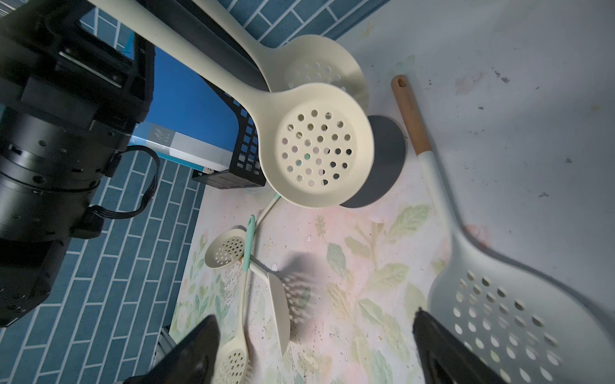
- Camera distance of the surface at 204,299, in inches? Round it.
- about 23 inches
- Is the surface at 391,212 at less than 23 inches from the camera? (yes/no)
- yes
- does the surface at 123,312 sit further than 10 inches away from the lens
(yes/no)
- yes
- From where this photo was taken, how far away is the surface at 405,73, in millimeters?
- about 326 millimeters
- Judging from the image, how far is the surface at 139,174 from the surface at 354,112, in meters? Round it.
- about 0.80 meters
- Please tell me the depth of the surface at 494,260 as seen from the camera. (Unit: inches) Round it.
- about 8 inches
